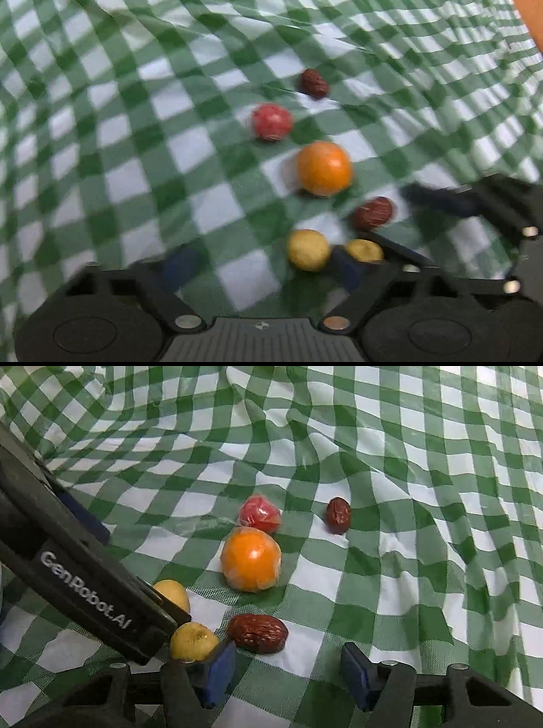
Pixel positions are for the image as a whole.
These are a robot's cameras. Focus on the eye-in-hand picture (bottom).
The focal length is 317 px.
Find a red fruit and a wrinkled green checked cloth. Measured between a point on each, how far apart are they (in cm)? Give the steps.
Red fruit: pixel (260, 514), depth ≈ 23.1 cm
Wrinkled green checked cloth: pixel (438, 460), depth ≈ 33.0 cm
Difference across the image ≈ 22.0 cm
Depth difference = 33.0 - 23.1 = 9.9 cm
Total distance = √(difference across the image² + depth difference²) = √(22.0² + 9.9²) = 24.1 cm
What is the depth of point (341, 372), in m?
0.340
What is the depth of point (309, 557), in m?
0.225
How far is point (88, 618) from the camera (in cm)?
7.7
